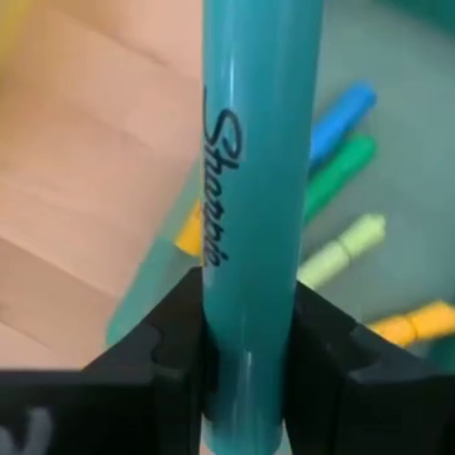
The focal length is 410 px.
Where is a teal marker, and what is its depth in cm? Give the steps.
Position in the image: (257, 190)
Opposite edges: (204, 226), (301, 227)
Span in the image = √((301 − 204)² + (227 − 226)²) = 97 px
Actual span ≈ 1.7 cm
Depth = focal length × actual span ÷ span in the image = 410 × 1.7 ÷ 97 = 7.2 cm
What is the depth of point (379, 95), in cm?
23.8
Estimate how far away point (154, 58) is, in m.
0.249
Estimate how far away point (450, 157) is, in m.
0.235
